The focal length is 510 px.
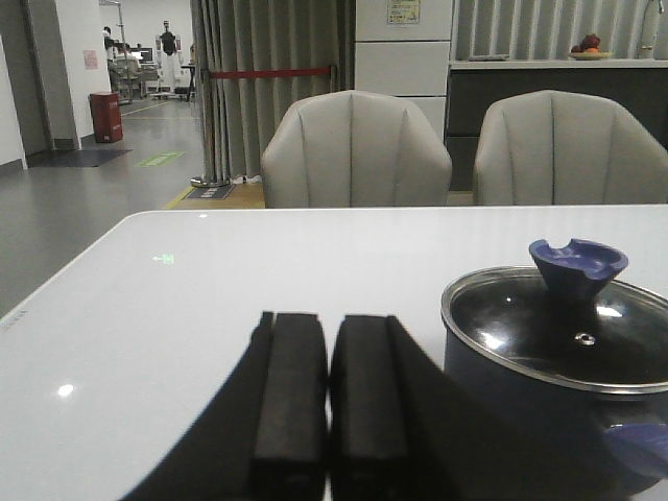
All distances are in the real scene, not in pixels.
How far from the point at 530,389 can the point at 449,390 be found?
252mm

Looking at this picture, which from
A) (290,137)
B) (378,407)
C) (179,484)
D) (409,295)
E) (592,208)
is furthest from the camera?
(290,137)

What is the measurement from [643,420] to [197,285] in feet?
1.575

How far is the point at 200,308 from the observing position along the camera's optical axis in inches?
22.26

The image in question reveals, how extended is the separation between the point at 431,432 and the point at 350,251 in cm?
65.3

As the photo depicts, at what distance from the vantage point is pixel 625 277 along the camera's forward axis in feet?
2.096

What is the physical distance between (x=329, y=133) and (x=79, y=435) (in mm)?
1071

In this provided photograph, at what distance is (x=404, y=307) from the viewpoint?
1.850 ft

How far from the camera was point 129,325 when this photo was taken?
0.532 meters

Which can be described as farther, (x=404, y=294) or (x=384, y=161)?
(x=384, y=161)

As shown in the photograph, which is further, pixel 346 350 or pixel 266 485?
pixel 346 350

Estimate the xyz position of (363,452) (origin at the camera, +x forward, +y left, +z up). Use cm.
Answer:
(7.5, -0.4, -3.3)

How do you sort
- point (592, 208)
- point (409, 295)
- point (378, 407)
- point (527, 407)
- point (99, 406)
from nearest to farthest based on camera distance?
point (378, 407), point (527, 407), point (99, 406), point (409, 295), point (592, 208)

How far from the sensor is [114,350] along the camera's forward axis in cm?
48.9

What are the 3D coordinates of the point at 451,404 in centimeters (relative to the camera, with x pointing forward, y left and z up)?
(7.8, -1.8, -2.7)

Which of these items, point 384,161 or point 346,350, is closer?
point 346,350

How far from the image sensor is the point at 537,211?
35.16 inches

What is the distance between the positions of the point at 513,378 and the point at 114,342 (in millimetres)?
375

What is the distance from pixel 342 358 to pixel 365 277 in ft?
1.794

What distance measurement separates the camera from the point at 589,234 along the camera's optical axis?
2.571 feet

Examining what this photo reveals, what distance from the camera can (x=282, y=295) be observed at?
1.950ft

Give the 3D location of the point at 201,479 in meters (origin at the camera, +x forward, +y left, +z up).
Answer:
(0.061, 0.016, -0.030)

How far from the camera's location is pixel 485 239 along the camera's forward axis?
0.762 m
